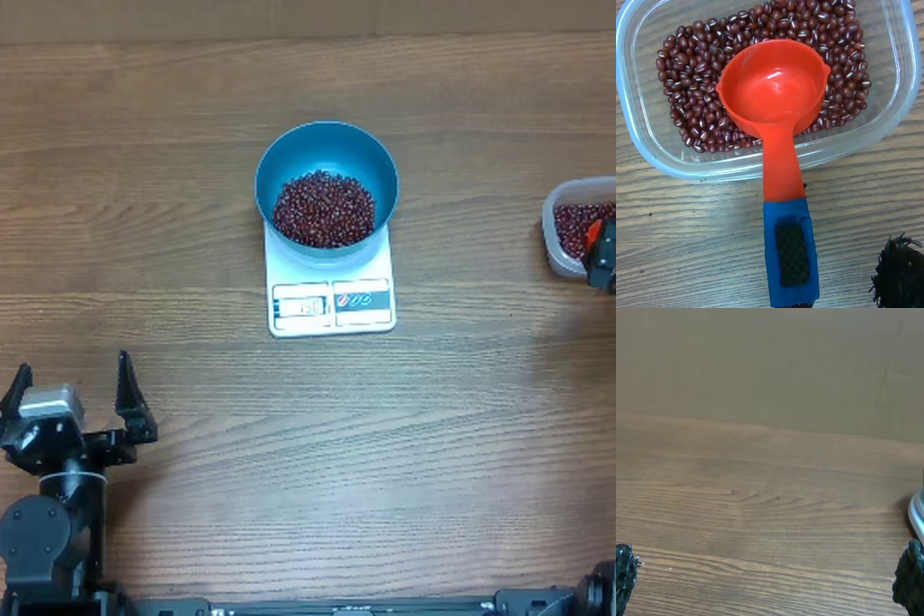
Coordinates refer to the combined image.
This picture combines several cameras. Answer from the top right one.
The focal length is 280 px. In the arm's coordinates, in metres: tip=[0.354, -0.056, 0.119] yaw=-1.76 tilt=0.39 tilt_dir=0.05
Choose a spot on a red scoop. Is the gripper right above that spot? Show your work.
Red scoop: pixel (773, 94)
Where the gripper would land: (756, 219)
Gap right in the picture ≈ 0.006 m
Gap up in the picture ≈ 0.067 m
Picture right, in the arm's axes = (cos(yaw), sin(yaw)) = (cos(-1.76), sin(-1.76)) = (-0.188, -0.982)
Picture up, in the arm's axes = (-sin(yaw), cos(yaw)) = (0.982, -0.188)
Move = gap right × picture right + gap up × picture up = 0.006 × (-0.188, -0.982) + 0.067 × (0.982, -0.188) = (0.065, -0.018) m
Target = tip + move = (0.354, -0.056) + (0.065, -0.018) = (0.419, -0.074) m
Length of the move = √(0.065² + (-0.018)²) = 0.067 m
Lined up (within 0.02 m)? 0.067 ≥ 0.02, so no
